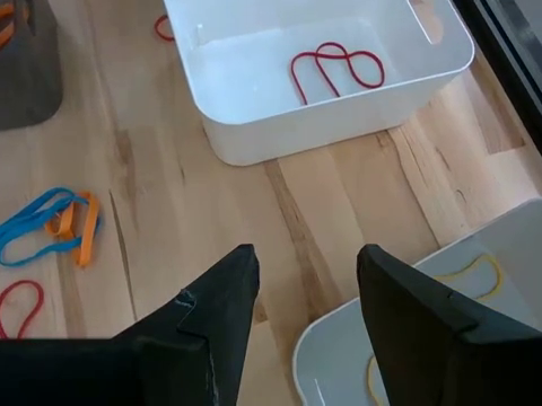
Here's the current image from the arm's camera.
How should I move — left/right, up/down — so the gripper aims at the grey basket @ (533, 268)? 168 millimetres right, 80 millimetres down
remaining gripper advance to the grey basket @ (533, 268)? About 130 millimetres
